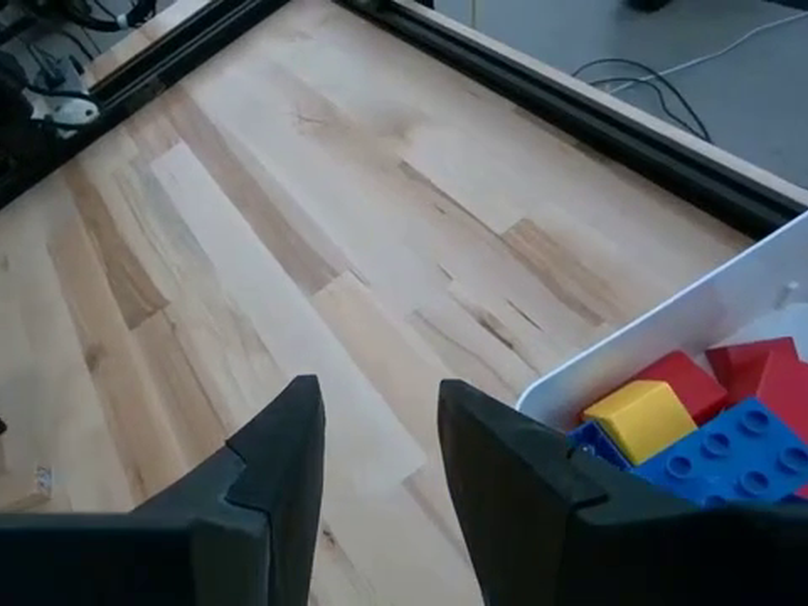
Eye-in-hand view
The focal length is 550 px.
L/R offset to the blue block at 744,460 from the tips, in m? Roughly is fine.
right: 0.14
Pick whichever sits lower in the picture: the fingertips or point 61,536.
point 61,536
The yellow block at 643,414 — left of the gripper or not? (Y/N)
N
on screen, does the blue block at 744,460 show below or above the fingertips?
below
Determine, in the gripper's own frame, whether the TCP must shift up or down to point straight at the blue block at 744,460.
down
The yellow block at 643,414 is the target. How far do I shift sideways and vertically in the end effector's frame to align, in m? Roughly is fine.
right: 0.12 / down: 0.06
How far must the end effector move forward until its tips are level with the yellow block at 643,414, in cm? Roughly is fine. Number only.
10
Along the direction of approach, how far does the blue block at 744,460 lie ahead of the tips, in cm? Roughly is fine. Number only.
7
